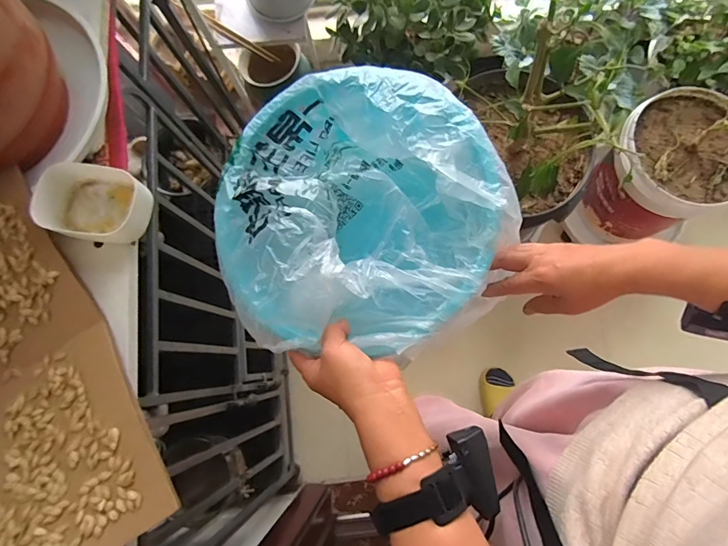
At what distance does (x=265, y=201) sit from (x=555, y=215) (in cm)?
69.8

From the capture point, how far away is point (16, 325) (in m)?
0.463

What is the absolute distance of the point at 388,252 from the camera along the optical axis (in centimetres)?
43.7

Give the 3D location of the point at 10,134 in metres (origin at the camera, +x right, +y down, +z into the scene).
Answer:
(-0.346, -0.137, 0.444)

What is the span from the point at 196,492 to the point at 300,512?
302mm

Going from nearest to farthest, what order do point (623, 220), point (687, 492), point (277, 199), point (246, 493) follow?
point (687, 492), point (277, 199), point (246, 493), point (623, 220)

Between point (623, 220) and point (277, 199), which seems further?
point (623, 220)

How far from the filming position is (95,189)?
503 millimetres

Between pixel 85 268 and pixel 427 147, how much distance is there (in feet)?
1.263

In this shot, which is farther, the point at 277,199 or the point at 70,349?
the point at 70,349

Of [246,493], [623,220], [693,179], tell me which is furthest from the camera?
[623,220]

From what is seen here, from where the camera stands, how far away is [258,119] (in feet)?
1.481

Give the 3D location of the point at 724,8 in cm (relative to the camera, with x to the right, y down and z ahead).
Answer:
(89.8, -65.7, 98.4)

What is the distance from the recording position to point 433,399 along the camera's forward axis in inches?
39.93

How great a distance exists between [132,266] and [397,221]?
303 millimetres

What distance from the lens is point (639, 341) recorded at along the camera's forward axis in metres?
1.085

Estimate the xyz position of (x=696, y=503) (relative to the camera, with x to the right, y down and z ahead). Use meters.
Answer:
(0.196, 0.136, 0.235)

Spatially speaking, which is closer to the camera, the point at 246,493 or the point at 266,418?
the point at 246,493

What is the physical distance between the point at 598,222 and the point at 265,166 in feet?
3.384

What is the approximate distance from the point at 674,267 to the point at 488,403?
88.7cm

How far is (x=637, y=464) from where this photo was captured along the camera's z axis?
311 millimetres

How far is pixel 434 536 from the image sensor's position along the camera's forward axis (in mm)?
312

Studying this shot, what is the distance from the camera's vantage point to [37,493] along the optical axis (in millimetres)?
416
